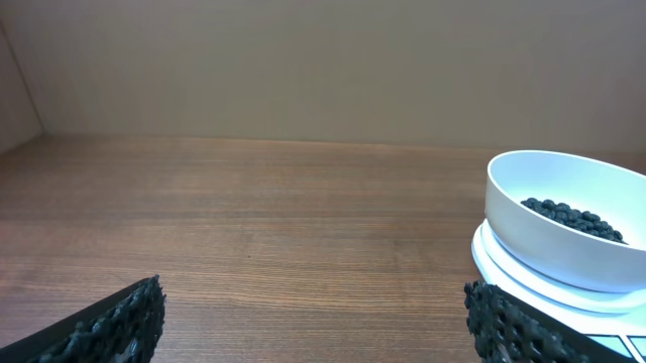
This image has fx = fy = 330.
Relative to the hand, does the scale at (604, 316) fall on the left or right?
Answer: I'd say right.
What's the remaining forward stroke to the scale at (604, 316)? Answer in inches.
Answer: Still 4.8 in.
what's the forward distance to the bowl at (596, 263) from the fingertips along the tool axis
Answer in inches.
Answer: 4.6 in ahead.
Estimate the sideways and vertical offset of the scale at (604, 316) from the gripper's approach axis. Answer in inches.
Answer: It's 9.1 in to the right and 5.7 in down.
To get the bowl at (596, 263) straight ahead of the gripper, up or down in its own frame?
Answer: In the gripper's own frame, pointing straight at the bowl at (596, 263) requires the gripper to move down.
